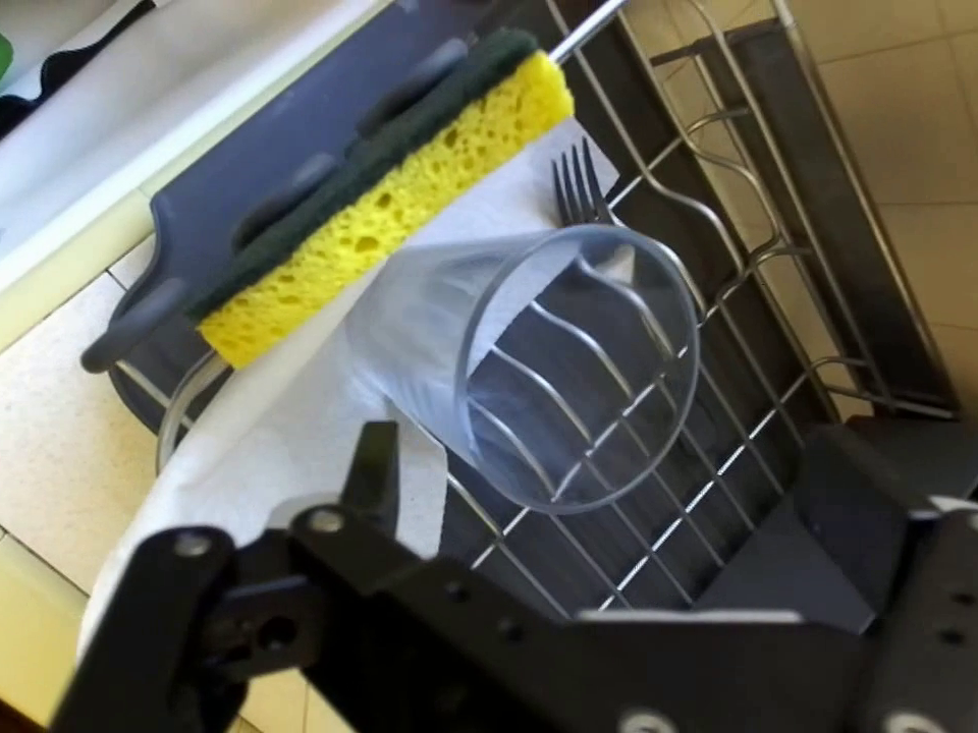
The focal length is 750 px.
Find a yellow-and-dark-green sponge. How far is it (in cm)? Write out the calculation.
Location: (498, 100)
Opposite edges: (200, 331), (548, 60)
Size in pixels = √((548 - 200)² + (331 - 60)²) = 441 px
Actual size ≈ 11.1 cm
Depth = focal length × actual size / size in pixels = 750 × 11.1 / 441 = 18.9 cm
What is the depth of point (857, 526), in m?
0.138
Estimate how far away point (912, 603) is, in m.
0.090
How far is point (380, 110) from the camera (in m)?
0.242
